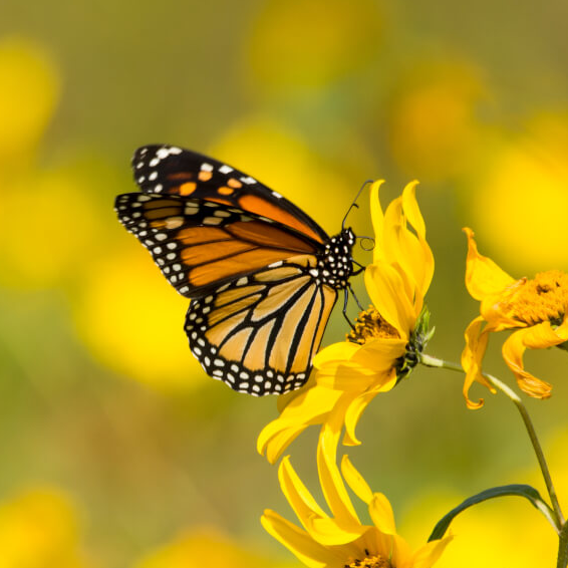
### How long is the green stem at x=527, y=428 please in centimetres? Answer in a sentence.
It's 4.0 centimetres long.

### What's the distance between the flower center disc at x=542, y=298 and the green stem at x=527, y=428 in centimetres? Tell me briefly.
Approximately 2.8 centimetres.

